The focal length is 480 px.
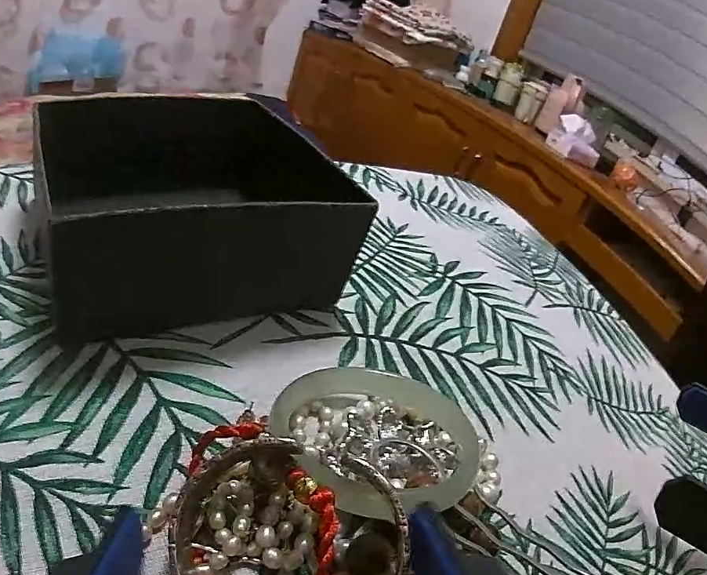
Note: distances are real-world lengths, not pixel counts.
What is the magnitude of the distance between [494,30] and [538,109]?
51.2 centimetres

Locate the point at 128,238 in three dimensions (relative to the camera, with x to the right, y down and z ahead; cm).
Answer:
(-7.0, -1.8, 14.1)

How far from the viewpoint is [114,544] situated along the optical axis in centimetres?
8.2

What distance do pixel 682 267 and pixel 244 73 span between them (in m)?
1.853

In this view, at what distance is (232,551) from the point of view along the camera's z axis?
0.372 feet

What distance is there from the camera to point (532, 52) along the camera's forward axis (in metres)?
1.721

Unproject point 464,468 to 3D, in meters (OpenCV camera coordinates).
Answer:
(0.038, 0.057, 0.148)

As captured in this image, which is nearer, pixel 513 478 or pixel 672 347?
pixel 513 478

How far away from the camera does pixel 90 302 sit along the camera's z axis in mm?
148

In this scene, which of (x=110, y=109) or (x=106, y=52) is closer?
(x=110, y=109)

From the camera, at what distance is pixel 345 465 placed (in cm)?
13.1

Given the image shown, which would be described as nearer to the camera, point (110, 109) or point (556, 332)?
point (110, 109)

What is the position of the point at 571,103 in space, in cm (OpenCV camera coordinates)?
(71.5, -62.3, 137.9)

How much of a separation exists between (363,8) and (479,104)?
0.647m

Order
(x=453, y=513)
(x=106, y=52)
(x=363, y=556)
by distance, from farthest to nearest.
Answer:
1. (x=106, y=52)
2. (x=453, y=513)
3. (x=363, y=556)

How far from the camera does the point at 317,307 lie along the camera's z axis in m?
0.224

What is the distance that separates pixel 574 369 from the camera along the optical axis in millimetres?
272

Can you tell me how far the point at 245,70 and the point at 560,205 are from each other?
1481 mm

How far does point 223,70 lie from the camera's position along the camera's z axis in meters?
1.948

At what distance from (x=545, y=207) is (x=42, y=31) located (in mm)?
1876

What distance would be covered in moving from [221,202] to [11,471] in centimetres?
19.4

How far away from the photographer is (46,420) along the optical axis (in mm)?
129

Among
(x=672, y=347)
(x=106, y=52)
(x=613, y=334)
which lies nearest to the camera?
(x=613, y=334)
